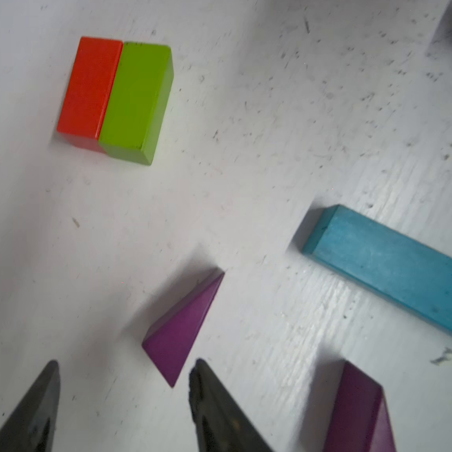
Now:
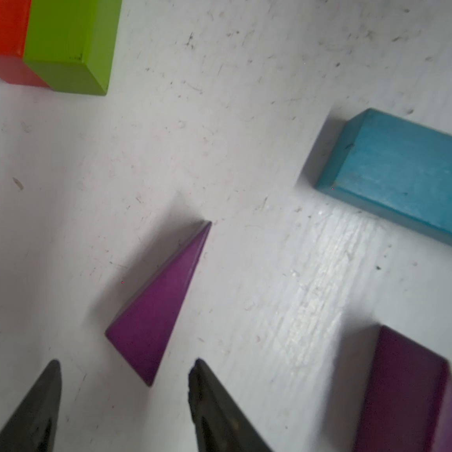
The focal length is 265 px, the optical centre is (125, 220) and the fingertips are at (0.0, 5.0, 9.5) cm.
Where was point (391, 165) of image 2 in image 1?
[352, 245]
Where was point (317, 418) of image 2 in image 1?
[295, 429]
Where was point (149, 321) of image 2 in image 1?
[174, 340]
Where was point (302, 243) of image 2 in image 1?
[290, 292]
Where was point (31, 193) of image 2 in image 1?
[85, 230]
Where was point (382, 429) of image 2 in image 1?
[341, 439]
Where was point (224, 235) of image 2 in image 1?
[232, 279]
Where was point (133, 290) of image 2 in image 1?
[160, 315]
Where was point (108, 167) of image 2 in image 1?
[147, 218]
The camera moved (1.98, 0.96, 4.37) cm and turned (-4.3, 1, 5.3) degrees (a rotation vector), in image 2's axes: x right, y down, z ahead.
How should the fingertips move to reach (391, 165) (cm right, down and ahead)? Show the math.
In image 1: (352, 245)
Lens distortion: small
Without the rotation = (352, 245) rotated by (4.3, -1, -5.3) degrees = (344, 204)
Disparity in x = 344 - 391 = -47 px
Pixels from centre = 344 - 125 = 219 px
Depth = (focal length * move right - pixels from centre * move ahead) / disparity = (265 * 1.98 - 219 * 4.37) / (-47) = (524.7 - 957.03) / (-47) = -432.33 / (-47) = 9.2 cm
Right of the camera = (x - centre x) * depth / focal length = (391 - 125) * 9.2 / 265 = 9.2 cm
Down from the camera = (y - centre y) * depth / focal length = (165 - 220) * 9.2 / 265 = -1.9 cm
Offset = (right, down, depth) - fingertips = (9.2, -1.9, 9.2) - (0.0, 5.0, 9.5) = (9.2, -6.9, -0.3) cm
Would the fingertips close on that exact spot? no
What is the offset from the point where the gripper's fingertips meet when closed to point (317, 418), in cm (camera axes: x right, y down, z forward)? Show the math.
In image 1: (295, 429)
Lens distortion: small
Without the rotation = (295, 429) rotated by (4.3, -1, -5.3) degrees = (297, 381)
Disparity in y = 381 - 418 = -37 px
Pixels from centre = 381 - 220 = 161 px
Depth = (focal length * move down - pixels from centre * move ahead) / disparity = (265 * 0.96 - 161 * 4.37) / (-37) = (254.4 - 703.57) / (-37) = -449.17 / (-37) = 12.1 cm
Right of the camera ~ 8.8 cm
Down from the camera ~ 8.5 cm
Offset = (right, down, depth) - fingertips = (8.8, 8.5, 12.1) - (0.0, 5.0, 9.5) = (8.8, 3.5, 2.6) cm
Would the fingertips close on that exact spot? no
